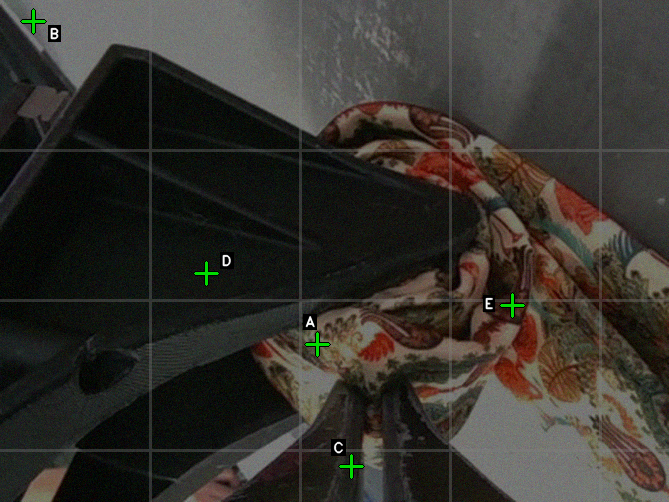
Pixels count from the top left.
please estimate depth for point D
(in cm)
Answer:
11.7
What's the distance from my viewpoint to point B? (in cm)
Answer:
44.0
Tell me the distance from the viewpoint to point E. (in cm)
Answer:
12.6
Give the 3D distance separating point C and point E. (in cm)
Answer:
5.0
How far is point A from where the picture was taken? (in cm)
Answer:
12.8
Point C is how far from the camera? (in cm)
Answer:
9.4
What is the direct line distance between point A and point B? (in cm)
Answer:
39.7
